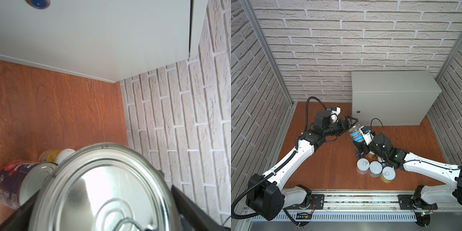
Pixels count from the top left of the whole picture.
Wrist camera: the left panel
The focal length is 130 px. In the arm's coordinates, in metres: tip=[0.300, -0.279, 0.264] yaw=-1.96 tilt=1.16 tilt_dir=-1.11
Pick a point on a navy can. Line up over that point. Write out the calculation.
Navy can: pixel (11, 179)
Going straight down, the gripper lands at: (107, 195)
Offset right in the image ≈ 0.012 m (measured parallel to the ground, though from here the point appears left of the landing spot)
Offset up in the image ≈ -0.001 m
Image right, in the arm's axes = (cos(yaw), sin(yaw)) = (cos(-1.96), sin(-1.96)) = (-0.379, -0.925)
Image up, in the arm's axes = (-sin(yaw), cos(yaw)) = (0.925, -0.379)
Move = offset right × image right + offset up × image up = 0.012 × (-0.379, -0.925) + (-0.001) × (0.925, -0.379) = (-0.005, -0.011) m
Goal = tip + move = (0.300, -0.279) + (-0.005, -0.011) = (0.295, -0.290) m
Distance to move = √((-0.005)² + (-0.011)²) = 0.012 m
Lined up before the move (within 0.02 m)? 0.012 < 0.02, so yes
